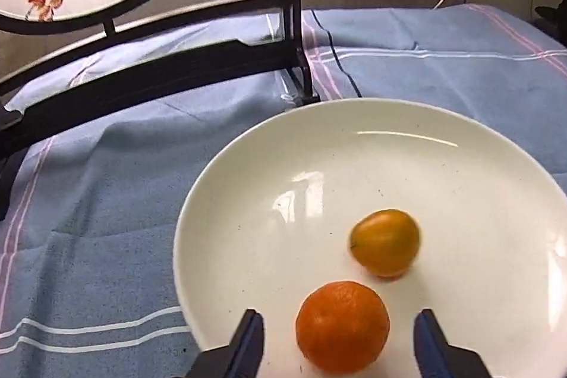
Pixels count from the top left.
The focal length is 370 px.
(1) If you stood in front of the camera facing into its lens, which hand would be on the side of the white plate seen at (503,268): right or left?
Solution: Left.
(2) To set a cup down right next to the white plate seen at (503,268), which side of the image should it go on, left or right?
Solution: Right.
